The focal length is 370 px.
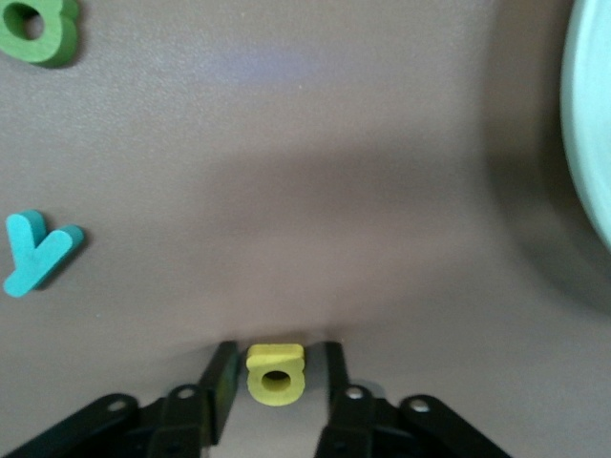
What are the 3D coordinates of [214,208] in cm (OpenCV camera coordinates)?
(-3.5, -0.8, 13.9)

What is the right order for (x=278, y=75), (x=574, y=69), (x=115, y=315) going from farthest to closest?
(x=115, y=315)
(x=278, y=75)
(x=574, y=69)

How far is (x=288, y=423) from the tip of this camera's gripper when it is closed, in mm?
27

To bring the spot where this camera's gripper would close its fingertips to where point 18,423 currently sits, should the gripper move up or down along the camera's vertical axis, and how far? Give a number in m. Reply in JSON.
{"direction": "down", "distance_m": 0.025}

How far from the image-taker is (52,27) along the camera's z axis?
115 millimetres

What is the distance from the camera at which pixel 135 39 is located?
12.4 cm

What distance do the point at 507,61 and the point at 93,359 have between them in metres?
0.198

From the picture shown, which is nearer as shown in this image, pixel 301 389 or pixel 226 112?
pixel 226 112

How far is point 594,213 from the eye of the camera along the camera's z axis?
0.115 metres

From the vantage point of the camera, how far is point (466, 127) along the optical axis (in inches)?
5.24

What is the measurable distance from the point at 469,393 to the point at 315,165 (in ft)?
0.400

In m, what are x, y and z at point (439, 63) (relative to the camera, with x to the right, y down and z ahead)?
(0.046, -0.058, 0.128)

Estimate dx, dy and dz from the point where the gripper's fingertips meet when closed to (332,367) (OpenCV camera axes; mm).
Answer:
(20, -9, -29)

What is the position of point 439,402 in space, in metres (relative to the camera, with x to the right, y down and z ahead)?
(0.039, 0.051, 0.109)

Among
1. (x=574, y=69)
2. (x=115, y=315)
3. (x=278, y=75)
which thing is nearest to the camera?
(x=574, y=69)

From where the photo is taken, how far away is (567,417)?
168 mm

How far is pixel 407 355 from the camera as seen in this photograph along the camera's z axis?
158mm

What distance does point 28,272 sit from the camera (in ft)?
0.446

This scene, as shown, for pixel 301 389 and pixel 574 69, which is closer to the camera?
pixel 574 69

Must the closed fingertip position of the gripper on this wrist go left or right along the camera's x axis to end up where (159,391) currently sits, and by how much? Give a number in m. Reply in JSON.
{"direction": "left", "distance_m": 0.053}

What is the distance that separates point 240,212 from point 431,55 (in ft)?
0.288

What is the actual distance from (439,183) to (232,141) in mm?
78

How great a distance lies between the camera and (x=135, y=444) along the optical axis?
0.338ft

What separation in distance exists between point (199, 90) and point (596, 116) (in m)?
0.131

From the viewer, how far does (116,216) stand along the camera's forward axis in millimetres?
139
